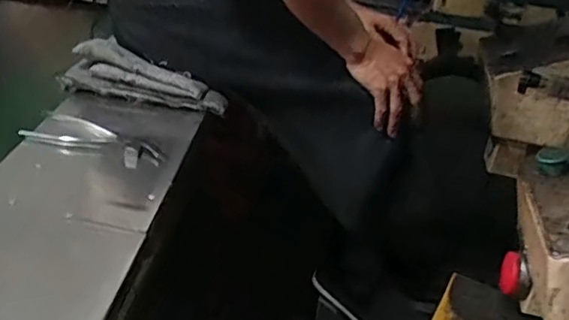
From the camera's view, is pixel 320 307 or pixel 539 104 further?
pixel 320 307

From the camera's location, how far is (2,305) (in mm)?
606

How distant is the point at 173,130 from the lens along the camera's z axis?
39.16 inches

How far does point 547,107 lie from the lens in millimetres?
1105

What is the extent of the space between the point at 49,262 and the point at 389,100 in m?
0.57

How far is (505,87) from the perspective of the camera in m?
1.16

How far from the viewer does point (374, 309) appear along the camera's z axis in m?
1.24

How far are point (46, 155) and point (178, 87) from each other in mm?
237

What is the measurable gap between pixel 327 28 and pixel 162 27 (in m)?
0.27

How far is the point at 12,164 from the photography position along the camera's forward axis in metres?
0.77

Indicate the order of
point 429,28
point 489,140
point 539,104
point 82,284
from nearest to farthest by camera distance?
1. point 82,284
2. point 539,104
3. point 489,140
4. point 429,28

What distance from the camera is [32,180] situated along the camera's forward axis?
29.74 inches

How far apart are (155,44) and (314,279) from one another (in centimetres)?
60.9

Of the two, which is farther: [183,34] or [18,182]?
[183,34]

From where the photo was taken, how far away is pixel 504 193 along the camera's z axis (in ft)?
4.02

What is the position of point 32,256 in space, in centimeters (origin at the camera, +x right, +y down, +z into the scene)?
(-28.5, 10.9, 68.0)

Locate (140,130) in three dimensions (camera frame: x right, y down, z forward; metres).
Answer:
(-0.242, -0.050, 1.008)

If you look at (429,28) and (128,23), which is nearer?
(128,23)

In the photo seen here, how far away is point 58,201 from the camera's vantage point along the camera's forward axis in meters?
0.74

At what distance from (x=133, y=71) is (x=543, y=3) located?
55.29 inches

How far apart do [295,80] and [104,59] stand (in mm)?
307

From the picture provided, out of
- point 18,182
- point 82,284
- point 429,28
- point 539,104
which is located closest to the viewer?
point 82,284

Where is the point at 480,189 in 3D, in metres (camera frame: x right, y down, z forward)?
(0.396, 0.060, 1.213)
